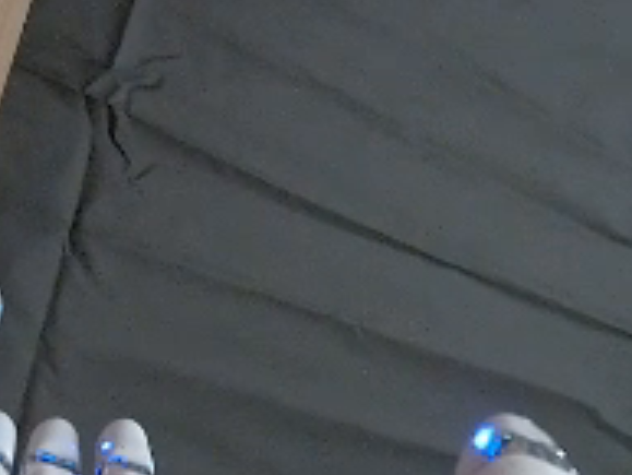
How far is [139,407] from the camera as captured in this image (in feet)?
1.947

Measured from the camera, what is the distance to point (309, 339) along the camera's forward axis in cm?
67.6

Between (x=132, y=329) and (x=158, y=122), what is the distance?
17.0 cm

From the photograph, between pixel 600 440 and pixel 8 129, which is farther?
pixel 600 440

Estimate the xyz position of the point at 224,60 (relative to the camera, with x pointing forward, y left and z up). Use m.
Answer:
(0.692, 0.088, 0.143)

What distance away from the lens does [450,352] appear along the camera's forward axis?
2.415ft

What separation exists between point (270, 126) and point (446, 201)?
0.194 meters

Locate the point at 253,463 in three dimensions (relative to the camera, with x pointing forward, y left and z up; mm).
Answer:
(630, 56, -188)

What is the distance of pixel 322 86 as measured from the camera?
0.733m

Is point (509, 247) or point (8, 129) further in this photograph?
point (509, 247)

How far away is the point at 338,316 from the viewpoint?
27.30 inches

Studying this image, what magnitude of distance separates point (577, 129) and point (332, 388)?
37.3cm

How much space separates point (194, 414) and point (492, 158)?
0.393 meters

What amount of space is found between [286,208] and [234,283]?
8.4 cm

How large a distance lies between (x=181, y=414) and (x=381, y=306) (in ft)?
0.721

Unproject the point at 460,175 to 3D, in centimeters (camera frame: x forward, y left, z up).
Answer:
(77.8, -13.7, 5.0)

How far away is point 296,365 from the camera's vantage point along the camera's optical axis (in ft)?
2.184

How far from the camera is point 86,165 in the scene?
612 mm

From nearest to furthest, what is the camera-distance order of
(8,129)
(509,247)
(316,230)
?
(8,129), (316,230), (509,247)

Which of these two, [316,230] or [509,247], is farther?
[509,247]

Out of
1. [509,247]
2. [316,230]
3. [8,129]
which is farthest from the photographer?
[509,247]

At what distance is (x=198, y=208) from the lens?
65.2 cm

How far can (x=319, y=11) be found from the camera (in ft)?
2.442
